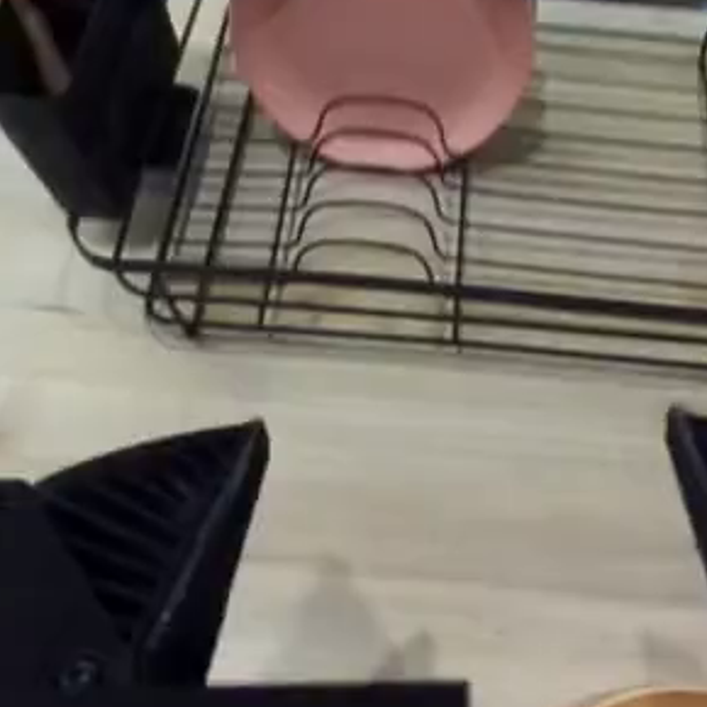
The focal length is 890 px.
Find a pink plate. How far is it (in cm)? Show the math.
Position in the image: (381, 8)
Opposite edges: (235, 47), (532, 47)
Apparent size = 532 − 235 = 297 px
Physical size ≈ 17.5 cm
Distance = focal length × physical size / apparent size = 890 × 17.5 / 297 = 52.4 cm
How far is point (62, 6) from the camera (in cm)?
47.0
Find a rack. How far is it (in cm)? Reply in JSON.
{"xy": [630, 240], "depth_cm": 56.6}
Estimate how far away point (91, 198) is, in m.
0.49
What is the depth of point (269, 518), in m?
0.46
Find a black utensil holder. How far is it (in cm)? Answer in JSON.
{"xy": [84, 132], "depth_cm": 45.0}
